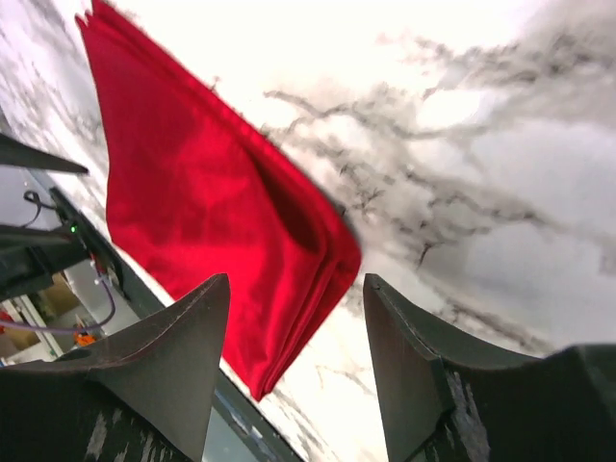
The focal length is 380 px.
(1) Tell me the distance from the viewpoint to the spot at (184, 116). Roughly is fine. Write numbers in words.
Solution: Twenty-two centimetres
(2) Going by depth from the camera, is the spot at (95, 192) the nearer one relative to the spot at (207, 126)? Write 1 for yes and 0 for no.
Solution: 0
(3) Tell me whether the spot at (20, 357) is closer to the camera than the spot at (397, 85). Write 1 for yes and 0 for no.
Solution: 0
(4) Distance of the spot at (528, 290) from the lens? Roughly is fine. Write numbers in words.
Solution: Thirteen centimetres
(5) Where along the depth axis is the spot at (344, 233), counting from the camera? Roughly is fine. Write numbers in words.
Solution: Seventeen centimetres
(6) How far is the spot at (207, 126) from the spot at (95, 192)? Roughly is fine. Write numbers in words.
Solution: Thirty-one centimetres
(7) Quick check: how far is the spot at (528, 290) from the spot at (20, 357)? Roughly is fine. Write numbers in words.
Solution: Two hundred fifty-nine centimetres
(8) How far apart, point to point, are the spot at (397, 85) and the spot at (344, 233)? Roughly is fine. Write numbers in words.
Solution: Seven centimetres
